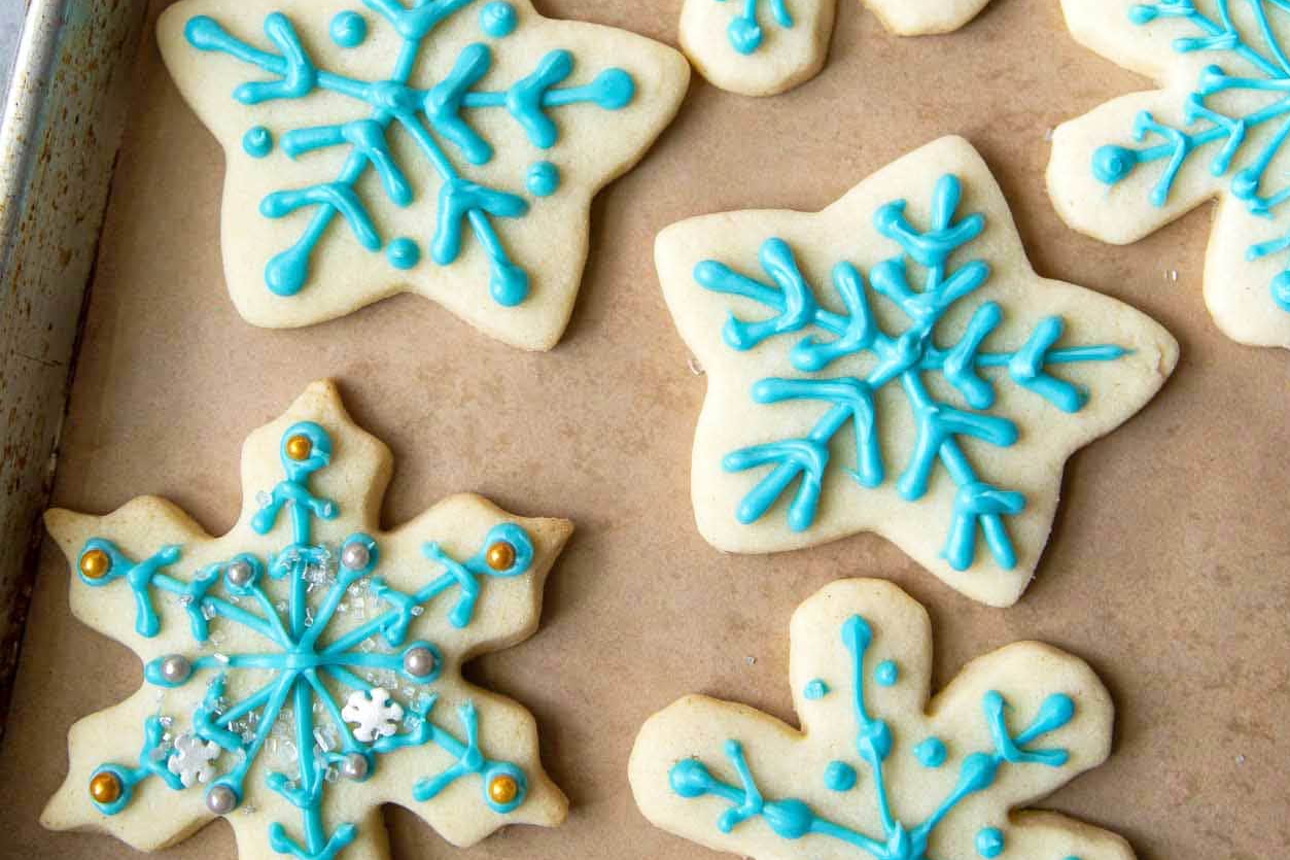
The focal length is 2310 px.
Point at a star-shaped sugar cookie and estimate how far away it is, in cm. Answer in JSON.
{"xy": [416, 130], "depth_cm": 35.8}
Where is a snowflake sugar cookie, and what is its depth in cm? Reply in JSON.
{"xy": [308, 676], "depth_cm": 35.2}
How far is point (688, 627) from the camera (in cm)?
36.3
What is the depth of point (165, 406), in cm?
36.3
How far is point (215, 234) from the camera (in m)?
0.37
